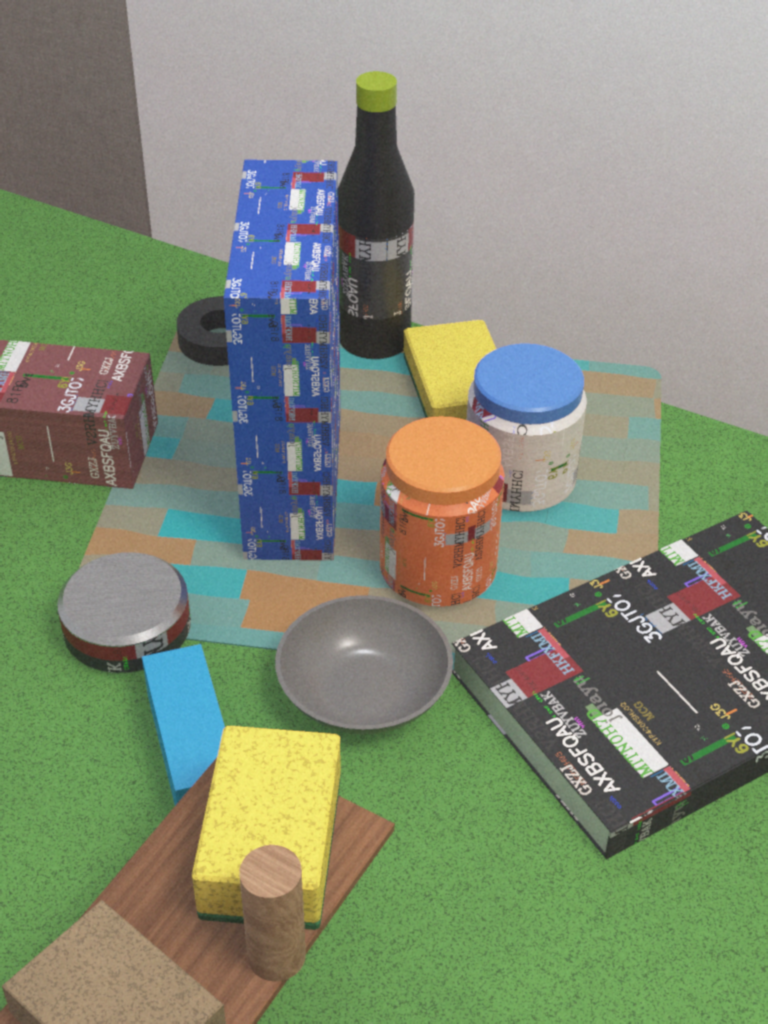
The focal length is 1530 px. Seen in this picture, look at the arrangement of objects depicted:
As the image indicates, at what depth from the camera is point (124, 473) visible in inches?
44.08

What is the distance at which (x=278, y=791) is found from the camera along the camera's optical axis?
794 millimetres

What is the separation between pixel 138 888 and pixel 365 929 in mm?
142

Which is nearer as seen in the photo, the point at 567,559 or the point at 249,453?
the point at 249,453

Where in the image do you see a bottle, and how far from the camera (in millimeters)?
(375,228), 1163 millimeters

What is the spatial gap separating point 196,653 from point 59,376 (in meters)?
0.27

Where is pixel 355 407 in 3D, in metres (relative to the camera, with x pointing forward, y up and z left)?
(1.203, 0.082, 0.022)

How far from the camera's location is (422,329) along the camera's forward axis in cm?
123.1

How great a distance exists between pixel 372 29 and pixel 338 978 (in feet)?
3.06

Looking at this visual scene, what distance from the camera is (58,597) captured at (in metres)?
1.01

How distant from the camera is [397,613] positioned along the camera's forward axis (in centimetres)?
100.7

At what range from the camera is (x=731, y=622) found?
1.00 metres

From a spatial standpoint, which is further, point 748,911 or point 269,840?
point 748,911

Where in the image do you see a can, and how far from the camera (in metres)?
(123,611), 0.992 metres

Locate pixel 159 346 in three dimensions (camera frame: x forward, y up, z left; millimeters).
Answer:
(1261, 137, 185)

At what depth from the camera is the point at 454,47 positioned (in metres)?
1.41

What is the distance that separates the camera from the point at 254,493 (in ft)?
3.39

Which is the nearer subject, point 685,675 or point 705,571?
point 685,675

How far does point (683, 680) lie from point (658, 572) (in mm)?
96
